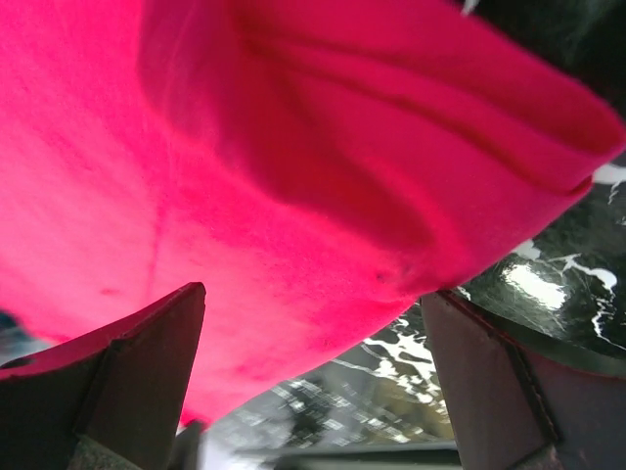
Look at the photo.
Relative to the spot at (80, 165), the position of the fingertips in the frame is lower.
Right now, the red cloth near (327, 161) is 2 in from the gripper tips.
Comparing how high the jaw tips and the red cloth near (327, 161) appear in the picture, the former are lower.
